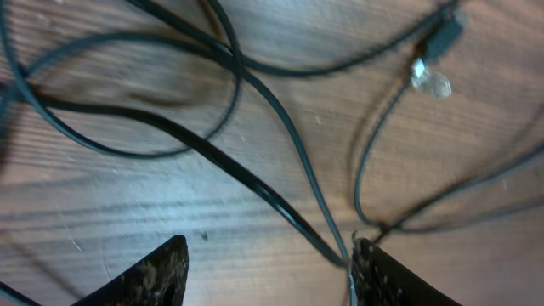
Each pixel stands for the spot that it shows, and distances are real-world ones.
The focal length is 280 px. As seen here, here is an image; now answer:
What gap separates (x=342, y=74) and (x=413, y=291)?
112 mm

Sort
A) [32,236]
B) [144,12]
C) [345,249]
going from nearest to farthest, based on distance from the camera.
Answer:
1. [144,12]
2. [32,236]
3. [345,249]

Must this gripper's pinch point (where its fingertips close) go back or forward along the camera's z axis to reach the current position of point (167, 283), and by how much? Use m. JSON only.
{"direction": "back", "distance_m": 0.017}

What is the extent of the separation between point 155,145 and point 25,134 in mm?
58

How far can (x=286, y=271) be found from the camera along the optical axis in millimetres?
196

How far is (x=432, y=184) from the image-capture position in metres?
0.188

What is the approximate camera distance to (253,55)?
0.134 meters

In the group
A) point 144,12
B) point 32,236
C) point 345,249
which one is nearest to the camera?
point 144,12

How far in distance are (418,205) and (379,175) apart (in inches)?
1.74

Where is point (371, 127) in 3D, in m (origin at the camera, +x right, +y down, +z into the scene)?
(0.057, -0.015, 0.162)

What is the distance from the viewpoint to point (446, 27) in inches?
5.60

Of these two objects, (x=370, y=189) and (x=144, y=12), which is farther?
(x=370, y=189)

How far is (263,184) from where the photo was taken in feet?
0.537

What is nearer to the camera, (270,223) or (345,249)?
(270,223)

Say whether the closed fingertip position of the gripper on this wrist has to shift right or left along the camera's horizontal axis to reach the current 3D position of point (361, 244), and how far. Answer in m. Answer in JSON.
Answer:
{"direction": "right", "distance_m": 0.029}

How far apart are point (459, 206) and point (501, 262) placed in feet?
0.306

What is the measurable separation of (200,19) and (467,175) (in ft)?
0.646

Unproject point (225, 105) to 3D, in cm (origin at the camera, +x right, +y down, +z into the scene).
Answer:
(-2.4, -2.4, 14.1)

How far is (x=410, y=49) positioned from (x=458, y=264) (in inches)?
7.48

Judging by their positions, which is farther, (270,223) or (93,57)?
(270,223)

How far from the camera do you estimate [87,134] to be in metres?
0.134

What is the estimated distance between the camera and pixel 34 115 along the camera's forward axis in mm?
126

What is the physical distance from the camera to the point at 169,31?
4.84 inches

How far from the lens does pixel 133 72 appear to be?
127mm

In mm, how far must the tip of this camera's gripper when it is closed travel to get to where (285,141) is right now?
73

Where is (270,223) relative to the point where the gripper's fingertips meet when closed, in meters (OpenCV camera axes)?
(0.000, 0.011, 0.081)

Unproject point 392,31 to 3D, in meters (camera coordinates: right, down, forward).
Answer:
(0.061, -0.063, 0.141)
